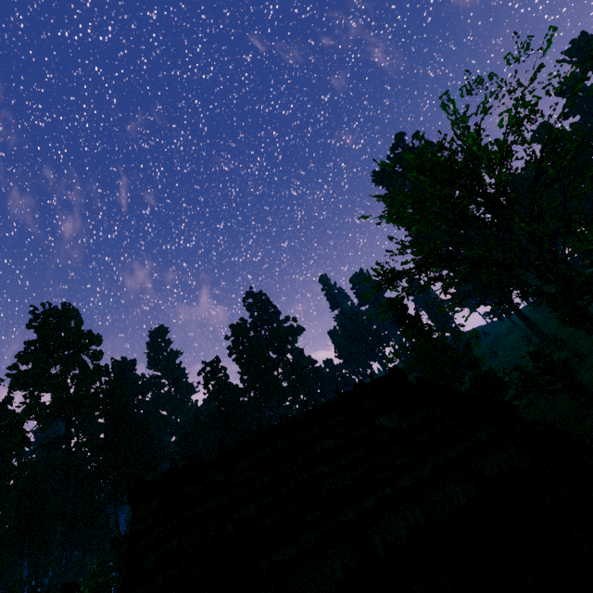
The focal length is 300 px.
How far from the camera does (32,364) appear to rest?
174 ft

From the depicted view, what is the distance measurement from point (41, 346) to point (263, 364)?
42.4 m

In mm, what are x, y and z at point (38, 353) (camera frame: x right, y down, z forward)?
(-46970, 10372, 53969)

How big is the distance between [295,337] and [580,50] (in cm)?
10642

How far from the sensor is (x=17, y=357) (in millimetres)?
54906

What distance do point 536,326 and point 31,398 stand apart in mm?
95140

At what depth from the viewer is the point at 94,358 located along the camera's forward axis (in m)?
56.9

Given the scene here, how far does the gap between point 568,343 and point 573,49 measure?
263ft

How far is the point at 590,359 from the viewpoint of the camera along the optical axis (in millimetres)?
46188

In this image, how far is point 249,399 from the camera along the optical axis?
227 feet

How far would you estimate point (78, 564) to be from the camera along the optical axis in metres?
67.8

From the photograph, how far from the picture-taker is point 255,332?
76812 millimetres

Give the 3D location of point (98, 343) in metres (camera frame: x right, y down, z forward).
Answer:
(-41.26, 9.76, 61.84)

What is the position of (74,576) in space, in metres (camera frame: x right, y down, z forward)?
(-49.82, 62.92, 66.56)

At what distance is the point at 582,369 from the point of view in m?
45.2

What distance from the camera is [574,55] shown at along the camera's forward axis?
78.2 metres
